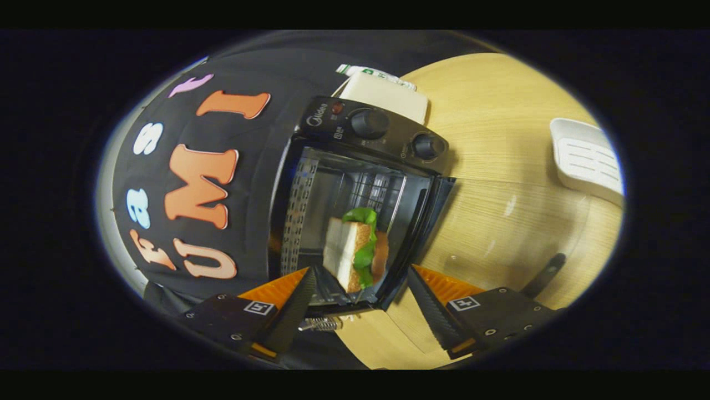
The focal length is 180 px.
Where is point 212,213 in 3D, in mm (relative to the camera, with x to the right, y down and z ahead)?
(-601, 29, 562)

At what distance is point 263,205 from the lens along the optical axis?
0.645 meters

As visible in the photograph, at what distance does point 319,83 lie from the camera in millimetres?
545

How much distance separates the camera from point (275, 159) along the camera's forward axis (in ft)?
1.980

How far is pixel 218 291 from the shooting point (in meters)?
0.673

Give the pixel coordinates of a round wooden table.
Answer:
[516,222]

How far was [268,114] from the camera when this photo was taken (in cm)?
53.0

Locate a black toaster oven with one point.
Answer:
(366, 134)

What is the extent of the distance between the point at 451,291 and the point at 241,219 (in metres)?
0.758

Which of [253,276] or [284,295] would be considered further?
[253,276]

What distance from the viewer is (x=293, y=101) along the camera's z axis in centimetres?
54.5

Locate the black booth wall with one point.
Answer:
(183, 183)

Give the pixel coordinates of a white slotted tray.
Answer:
(585, 161)

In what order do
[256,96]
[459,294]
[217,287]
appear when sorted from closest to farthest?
[459,294] → [256,96] → [217,287]

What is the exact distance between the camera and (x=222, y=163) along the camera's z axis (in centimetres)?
51.9

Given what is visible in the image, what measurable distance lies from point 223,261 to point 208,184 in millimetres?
425

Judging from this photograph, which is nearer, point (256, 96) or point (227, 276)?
point (256, 96)

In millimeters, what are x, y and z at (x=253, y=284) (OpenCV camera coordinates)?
(-551, 460, 745)

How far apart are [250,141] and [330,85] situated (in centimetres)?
40.3

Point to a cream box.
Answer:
[388,94]

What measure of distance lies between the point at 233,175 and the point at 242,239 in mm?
312

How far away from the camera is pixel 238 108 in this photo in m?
0.469
